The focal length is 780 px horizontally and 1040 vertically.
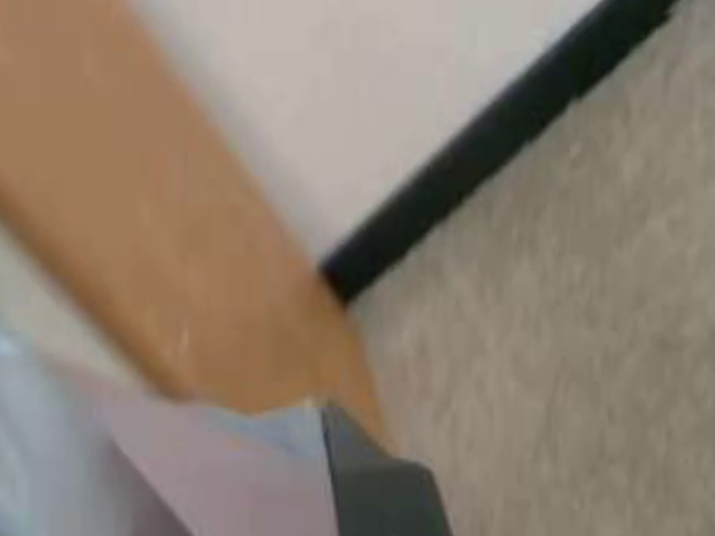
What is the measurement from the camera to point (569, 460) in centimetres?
61.8

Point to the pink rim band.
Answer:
(234, 479)

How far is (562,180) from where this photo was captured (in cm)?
77.6

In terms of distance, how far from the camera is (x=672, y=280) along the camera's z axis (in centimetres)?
65.4

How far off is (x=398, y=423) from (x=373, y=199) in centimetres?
19.3

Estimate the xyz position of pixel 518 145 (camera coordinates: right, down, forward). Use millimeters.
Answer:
(165, -94, 852)

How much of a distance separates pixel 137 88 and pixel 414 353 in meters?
0.342

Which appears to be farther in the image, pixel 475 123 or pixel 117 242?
pixel 475 123

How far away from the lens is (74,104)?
43.0 cm

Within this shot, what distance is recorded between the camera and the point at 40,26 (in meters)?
0.441

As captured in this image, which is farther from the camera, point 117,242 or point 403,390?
point 403,390

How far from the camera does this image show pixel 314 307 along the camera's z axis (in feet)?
2.369

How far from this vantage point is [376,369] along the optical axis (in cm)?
79.1

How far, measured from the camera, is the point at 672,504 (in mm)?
557

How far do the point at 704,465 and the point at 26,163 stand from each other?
46.8 centimetres

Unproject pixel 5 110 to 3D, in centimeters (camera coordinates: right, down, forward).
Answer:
(-16.4, -5.5, 35.1)

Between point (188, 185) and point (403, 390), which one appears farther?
point (403, 390)

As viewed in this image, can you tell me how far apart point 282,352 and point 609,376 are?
0.871ft
